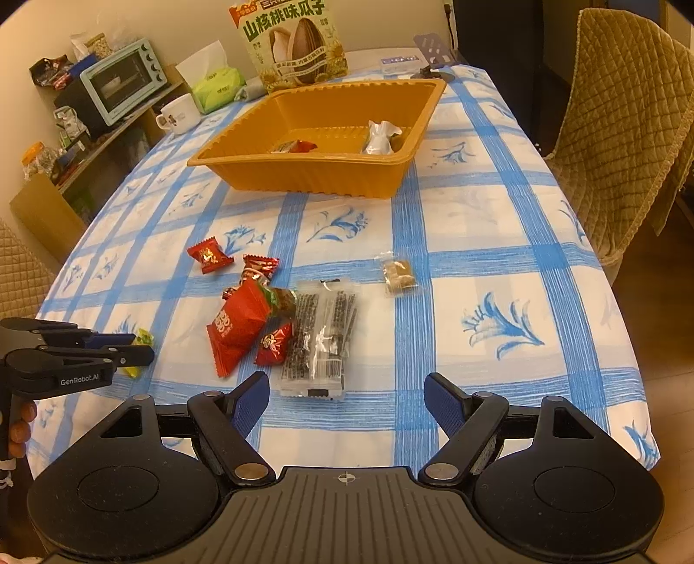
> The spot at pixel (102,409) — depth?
The depth is 9.5 in.
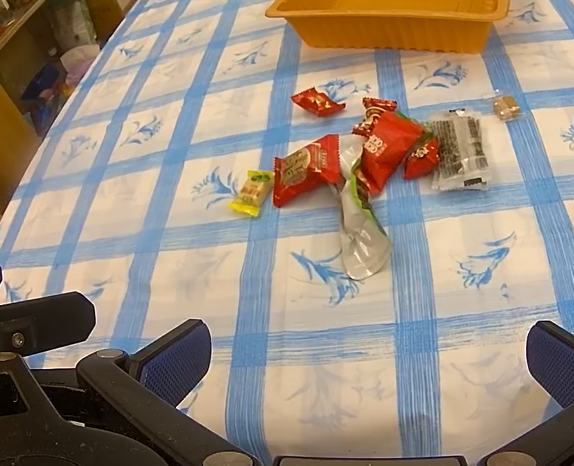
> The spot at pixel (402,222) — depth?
The depth is 15.0 in.
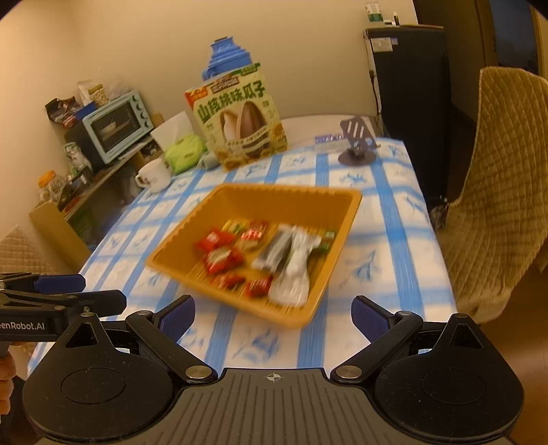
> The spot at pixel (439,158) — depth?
The depth is 33.7 in.
